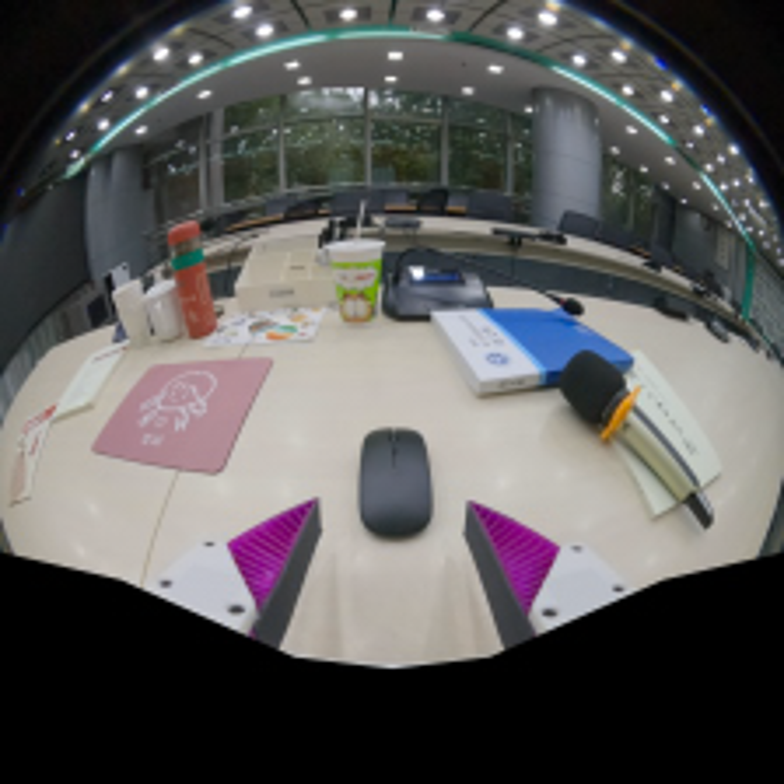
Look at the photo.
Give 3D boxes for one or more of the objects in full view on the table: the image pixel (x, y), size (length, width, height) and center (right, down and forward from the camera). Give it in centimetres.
black computer mouse: [397, 498], [9.7, 5.5, 2.3], [0.4, 7.3, 24.6] cm

